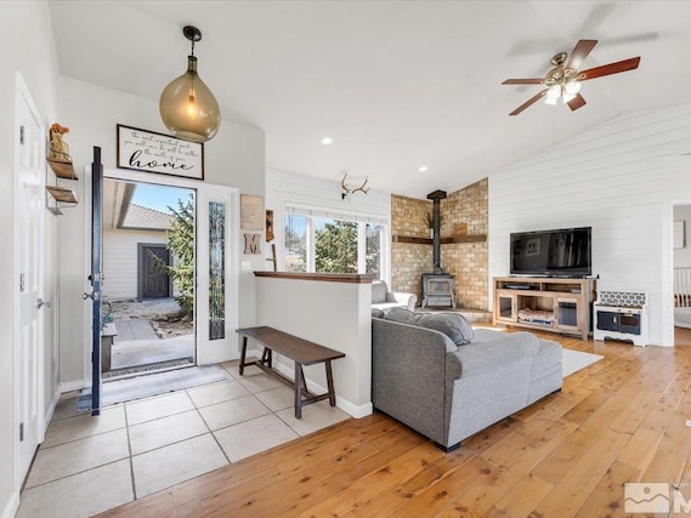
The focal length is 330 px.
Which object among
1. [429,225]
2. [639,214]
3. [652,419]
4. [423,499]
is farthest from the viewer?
[429,225]

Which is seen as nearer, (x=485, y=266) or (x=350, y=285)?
(x=350, y=285)

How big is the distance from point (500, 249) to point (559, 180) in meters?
1.62

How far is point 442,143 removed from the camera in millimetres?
5056

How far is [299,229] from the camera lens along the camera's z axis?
5.93 meters

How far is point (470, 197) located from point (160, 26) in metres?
6.14

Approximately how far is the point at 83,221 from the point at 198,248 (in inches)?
40.4

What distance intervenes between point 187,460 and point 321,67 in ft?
11.0

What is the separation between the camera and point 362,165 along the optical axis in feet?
18.2

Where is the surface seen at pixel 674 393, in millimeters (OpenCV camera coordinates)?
(3008, 1232, 2824)

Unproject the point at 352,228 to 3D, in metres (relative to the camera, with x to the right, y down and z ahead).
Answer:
(0.16, -0.62, 6.69)

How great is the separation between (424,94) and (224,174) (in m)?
2.54

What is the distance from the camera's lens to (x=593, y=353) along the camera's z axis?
4162 millimetres

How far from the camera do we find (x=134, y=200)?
7557 mm

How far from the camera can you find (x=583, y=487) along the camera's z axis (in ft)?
5.48

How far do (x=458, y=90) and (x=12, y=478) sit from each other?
15.3 ft

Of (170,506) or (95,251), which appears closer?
(170,506)

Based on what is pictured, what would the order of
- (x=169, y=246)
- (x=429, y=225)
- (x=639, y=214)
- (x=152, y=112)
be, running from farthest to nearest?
(x=429, y=225) > (x=169, y=246) > (x=639, y=214) > (x=152, y=112)

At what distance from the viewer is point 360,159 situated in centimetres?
531

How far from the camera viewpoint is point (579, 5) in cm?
266

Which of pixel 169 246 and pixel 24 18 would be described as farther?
pixel 169 246

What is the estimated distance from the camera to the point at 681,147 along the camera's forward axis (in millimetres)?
4308

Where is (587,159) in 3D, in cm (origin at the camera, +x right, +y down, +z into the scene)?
(400, -165, 519)
